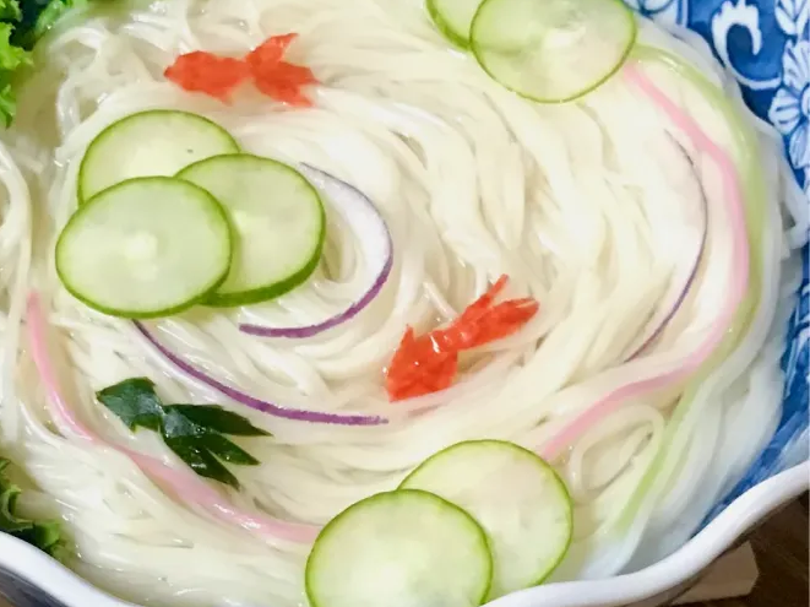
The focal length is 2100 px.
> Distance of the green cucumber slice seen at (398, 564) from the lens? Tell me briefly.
Close to 42.5 cm.
